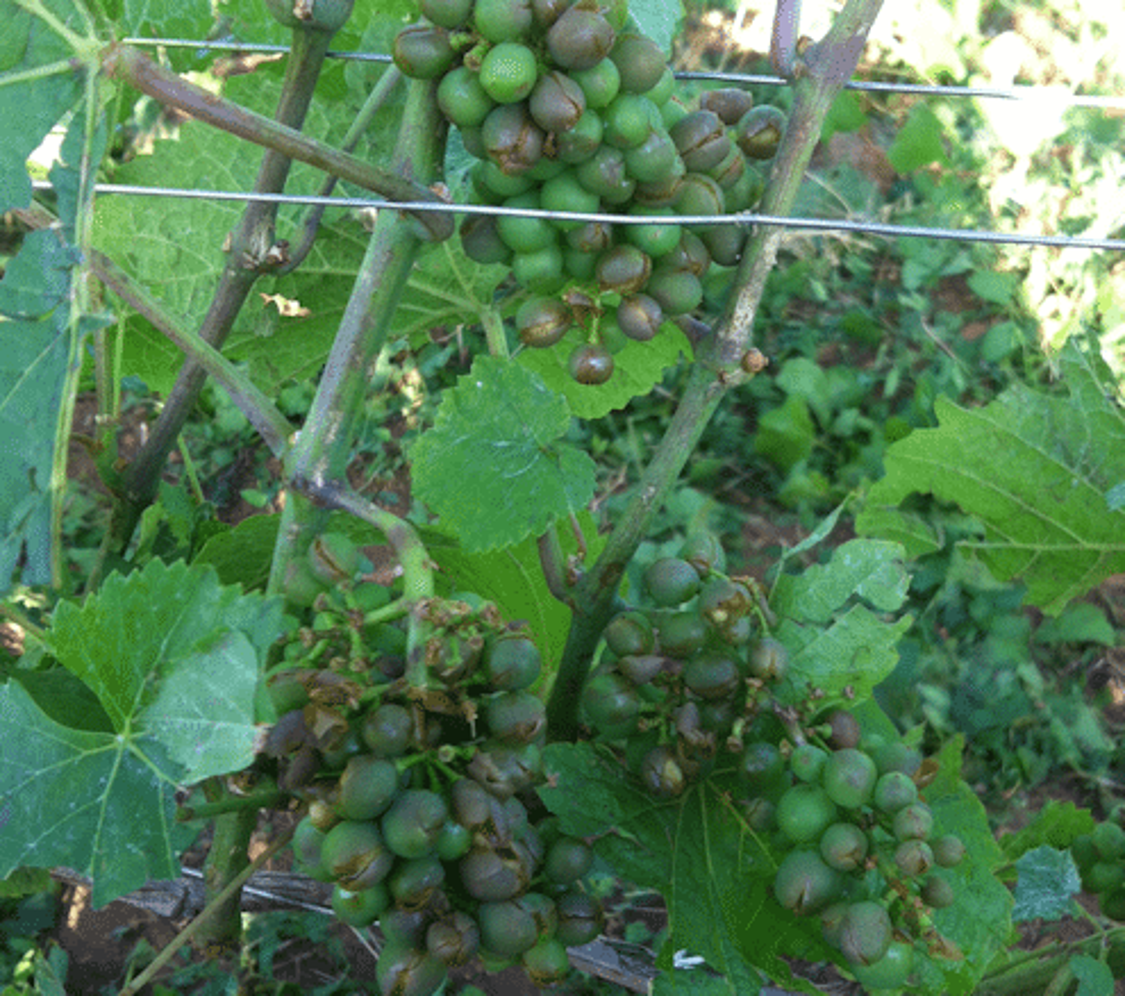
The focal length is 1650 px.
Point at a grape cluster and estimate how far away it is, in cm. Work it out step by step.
Location: (778, 762)
Opposite edges: (637, 612), (946, 949)
Span in pixels = √((946 - 637)² + (949 - 612)²) = 457 px
True span ≈ 10.8 cm
Distance = focal length · true span / span in pixels = 1650 · 10.8 / 457 = 39.0 cm
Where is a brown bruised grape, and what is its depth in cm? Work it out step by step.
Location: (355, 856)
Opposite edges: (330, 831), (380, 881)
Span in pixels = √((380 - 330)² + (881 - 831)²) = 71 px
True span ≈ 1.5 cm
Distance = focal length · true span / span in pixels = 1650 · 1.5 / 71 = 34.9 cm
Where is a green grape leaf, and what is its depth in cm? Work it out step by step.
Location: (173, 660)
Opposite edges: (87, 599), (253, 719)
Span in pixels = √((253 - 87)² + (719 - 599)²) = 205 px
True span ≈ 4.5 cm
Distance = focal length · true span / span in pixels = 1650 · 4.5 / 205 = 36.2 cm
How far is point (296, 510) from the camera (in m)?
0.370
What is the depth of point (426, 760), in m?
0.349
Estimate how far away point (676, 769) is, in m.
0.393
